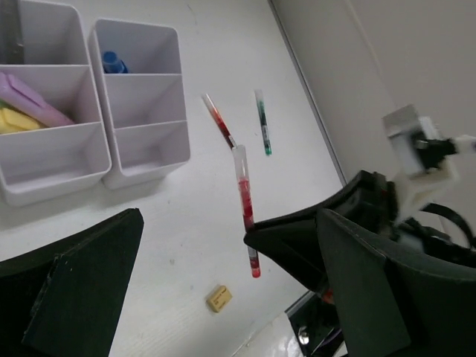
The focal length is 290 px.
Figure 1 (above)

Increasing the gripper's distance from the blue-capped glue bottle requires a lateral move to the right.
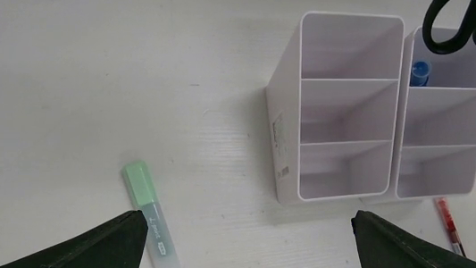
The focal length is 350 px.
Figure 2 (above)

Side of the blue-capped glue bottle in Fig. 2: right.
